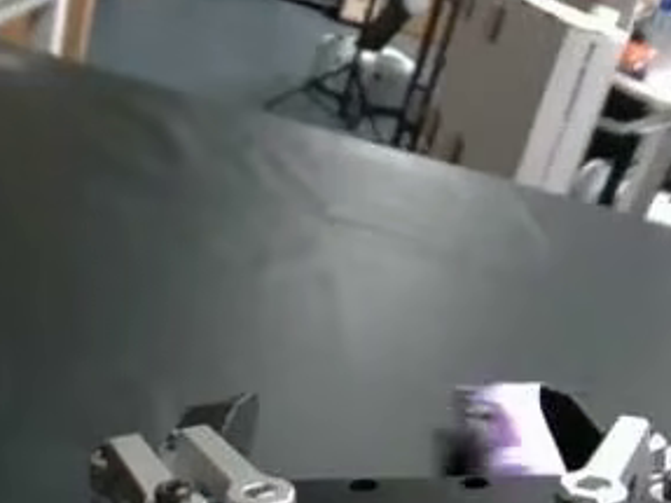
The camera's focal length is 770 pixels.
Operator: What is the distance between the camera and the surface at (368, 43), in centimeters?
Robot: The surface at (368, 43) sits about 385.0 centimeters away.
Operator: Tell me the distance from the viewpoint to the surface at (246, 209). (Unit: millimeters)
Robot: The camera is 449 millimeters from the surface at (246, 209).
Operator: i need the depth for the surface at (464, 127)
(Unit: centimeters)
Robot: Maybe 171.4 centimeters.
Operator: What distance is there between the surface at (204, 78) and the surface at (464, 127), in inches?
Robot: About 83.6 inches.
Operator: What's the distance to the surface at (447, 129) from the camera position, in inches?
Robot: About 72.1 inches from the camera.
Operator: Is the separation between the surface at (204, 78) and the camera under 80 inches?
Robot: nope
